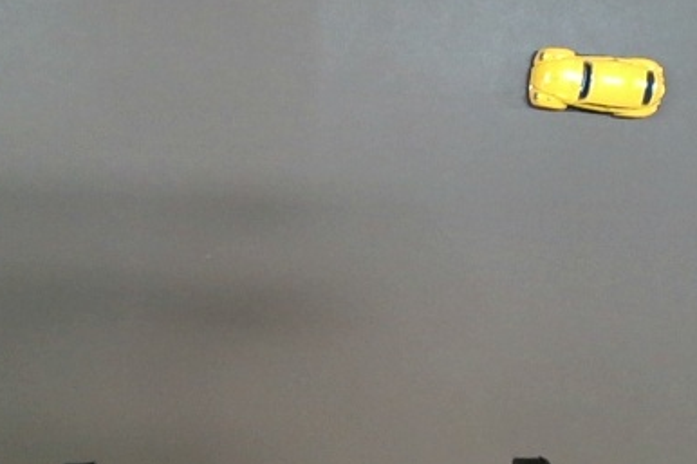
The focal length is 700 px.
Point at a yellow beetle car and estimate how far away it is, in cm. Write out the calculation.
Position in the image: (609, 85)
Endpoints: (530, 76), (663, 90)
Apparent span = sqrt((663 - 530)^2 + (90 - 76)^2) = 134 px
True span: about 9.9 cm
Depth = focal length * true span / apparent span = 700 * 9.9 / 134 = 51.7 cm
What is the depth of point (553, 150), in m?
0.580
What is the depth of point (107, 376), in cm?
63.2
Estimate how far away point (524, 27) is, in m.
0.565
